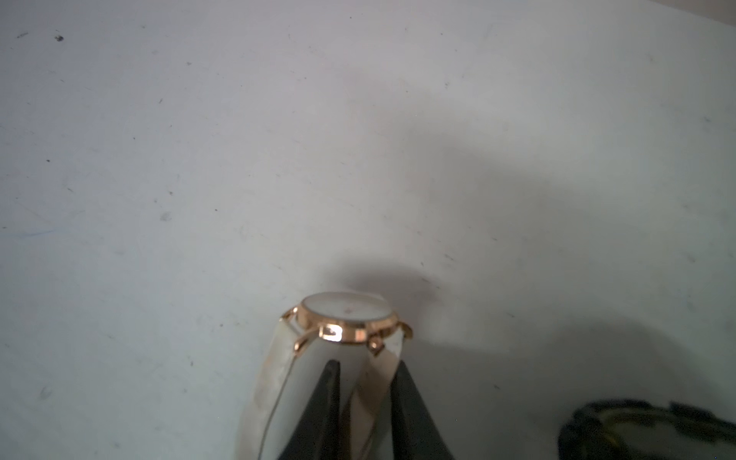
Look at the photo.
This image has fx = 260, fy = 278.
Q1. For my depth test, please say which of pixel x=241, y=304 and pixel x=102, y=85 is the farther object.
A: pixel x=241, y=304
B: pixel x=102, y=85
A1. B

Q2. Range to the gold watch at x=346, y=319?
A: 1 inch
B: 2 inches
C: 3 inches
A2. C

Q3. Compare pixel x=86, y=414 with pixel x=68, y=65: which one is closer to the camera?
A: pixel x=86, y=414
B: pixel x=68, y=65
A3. A

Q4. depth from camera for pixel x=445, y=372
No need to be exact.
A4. 4 inches.

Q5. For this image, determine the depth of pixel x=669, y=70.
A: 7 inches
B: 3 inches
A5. A

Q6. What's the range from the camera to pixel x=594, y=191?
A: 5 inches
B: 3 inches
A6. A

